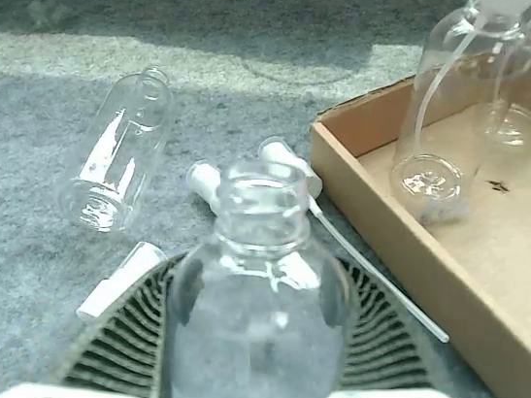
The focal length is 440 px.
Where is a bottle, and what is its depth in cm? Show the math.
Pixel: (477, 57)
Edge pixels: (422, 57), (512, 96)
Apparent size = √((512 - 422)² + (96 - 57)²) = 98 px
Real size ≈ 4.0 cm
Distance from the camera = focal length × real size / apparent size = 440 × 4.0 / 98 = 18.0 cm
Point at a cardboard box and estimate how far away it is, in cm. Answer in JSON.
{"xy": [444, 259], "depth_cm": 16.3}
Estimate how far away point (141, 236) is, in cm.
22.8
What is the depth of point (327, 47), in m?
0.33
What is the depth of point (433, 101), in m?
0.19
